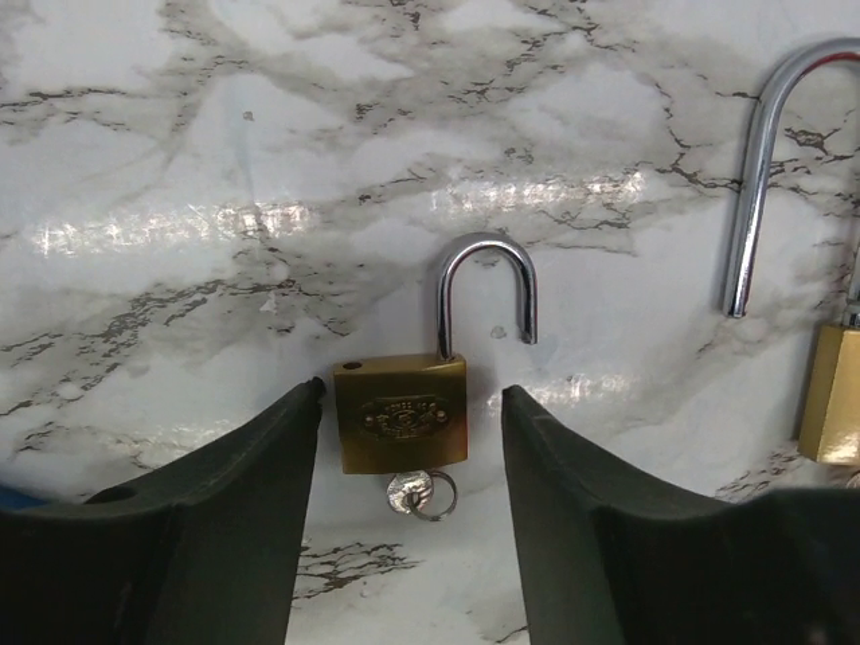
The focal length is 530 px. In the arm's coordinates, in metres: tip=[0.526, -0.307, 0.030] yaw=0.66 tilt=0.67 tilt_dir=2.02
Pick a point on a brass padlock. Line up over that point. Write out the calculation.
Brass padlock: at (831, 415)
Going straight down, the gripper lands at: (411, 395)
Gap right in the image ~ 0.133 m
Gap up in the image ~ -0.012 m
Image right, in the arm's axes = (cos(yaw), sin(yaw)) = (cos(0.66), sin(0.66)) = (0.790, 0.613)
Image up, in the arm's axes = (-sin(yaw), cos(yaw)) = (-0.613, 0.790)
Move = gap right * image right + gap up * image up = 0.133 * (0.790, 0.613) + (-0.012) * (-0.613, 0.790) = (0.112, 0.072) m
Target = tip + move = (0.526, -0.307) + (0.112, 0.072) = (0.638, -0.235) m
Distance to move = sqrt(0.112**2 + 0.072**2) = 0.133 m
Lined up before the move (within 0.02 m)? 0.133 >= 0.02, so no
